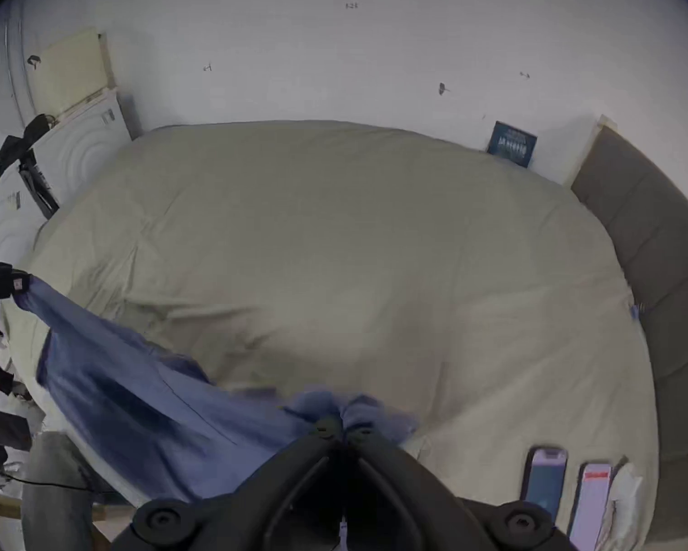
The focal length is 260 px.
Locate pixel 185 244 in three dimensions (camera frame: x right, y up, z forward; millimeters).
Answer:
(-302, 66, 436)

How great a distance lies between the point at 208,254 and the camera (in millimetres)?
420

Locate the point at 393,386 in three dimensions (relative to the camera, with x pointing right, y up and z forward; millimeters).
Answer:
(60, -133, 289)

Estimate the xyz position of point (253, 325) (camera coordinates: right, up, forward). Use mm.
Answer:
(-125, -67, 338)

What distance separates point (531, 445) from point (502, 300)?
0.223 m

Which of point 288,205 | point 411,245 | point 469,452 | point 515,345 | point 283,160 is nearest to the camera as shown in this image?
point 469,452

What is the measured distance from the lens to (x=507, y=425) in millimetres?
248

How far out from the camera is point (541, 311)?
34.4cm

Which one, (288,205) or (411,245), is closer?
(411,245)

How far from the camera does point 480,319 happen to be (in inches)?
13.50

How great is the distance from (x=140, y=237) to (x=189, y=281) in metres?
0.224

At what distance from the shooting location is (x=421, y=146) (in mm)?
750

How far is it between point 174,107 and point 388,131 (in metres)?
1.101

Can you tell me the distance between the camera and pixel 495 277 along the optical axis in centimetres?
39.1

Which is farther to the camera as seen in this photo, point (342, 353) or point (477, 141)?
point (477, 141)

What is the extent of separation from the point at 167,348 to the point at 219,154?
25.09 inches

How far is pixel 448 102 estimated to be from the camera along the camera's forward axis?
30.00 inches

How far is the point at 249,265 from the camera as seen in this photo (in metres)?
0.404

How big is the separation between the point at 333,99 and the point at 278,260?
0.804 m

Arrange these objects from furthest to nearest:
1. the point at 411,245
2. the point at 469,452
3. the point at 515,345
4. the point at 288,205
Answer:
the point at 288,205, the point at 411,245, the point at 515,345, the point at 469,452

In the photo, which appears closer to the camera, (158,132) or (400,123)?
(400,123)

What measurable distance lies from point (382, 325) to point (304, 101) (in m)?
0.969

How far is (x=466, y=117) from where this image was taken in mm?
780
